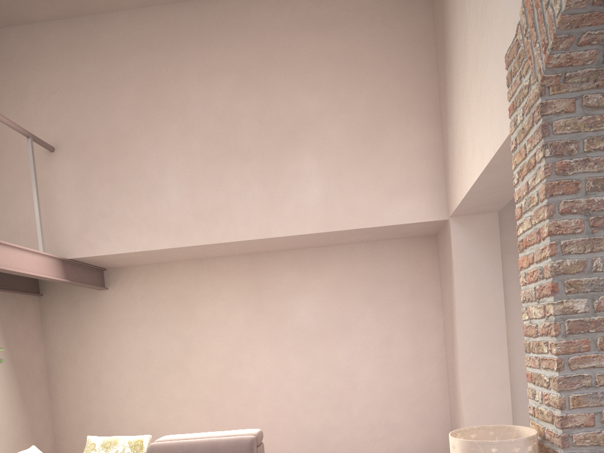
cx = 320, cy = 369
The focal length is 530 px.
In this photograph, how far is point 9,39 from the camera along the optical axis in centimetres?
462

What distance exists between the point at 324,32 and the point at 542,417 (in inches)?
147

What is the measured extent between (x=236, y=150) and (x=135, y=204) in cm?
99

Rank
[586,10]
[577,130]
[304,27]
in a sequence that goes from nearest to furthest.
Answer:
[586,10] < [577,130] < [304,27]

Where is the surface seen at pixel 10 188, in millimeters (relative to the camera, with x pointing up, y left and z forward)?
(1590, 2717, 4699)

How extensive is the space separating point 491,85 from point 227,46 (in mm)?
2660

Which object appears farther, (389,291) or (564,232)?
(389,291)

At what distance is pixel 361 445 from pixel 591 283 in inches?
134

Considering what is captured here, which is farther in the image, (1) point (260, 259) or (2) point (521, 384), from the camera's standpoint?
(1) point (260, 259)

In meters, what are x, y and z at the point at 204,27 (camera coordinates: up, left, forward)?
(2.87, 0.97, 4.49)

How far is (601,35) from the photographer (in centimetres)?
192

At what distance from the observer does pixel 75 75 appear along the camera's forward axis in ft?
15.1

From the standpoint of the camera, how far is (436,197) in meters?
4.42

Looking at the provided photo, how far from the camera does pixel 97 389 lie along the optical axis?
17.9ft

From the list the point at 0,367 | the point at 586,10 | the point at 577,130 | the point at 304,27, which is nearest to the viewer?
the point at 586,10

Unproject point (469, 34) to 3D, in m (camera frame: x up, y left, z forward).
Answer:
(2.00, -0.89, 3.19)

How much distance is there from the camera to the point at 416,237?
201 inches

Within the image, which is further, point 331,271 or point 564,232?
point 331,271

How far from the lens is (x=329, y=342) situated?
524cm

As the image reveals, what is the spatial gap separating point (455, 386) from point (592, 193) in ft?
9.02

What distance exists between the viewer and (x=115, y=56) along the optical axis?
15.0 feet

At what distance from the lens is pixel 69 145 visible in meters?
4.64

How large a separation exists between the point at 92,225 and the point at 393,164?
8.66 feet
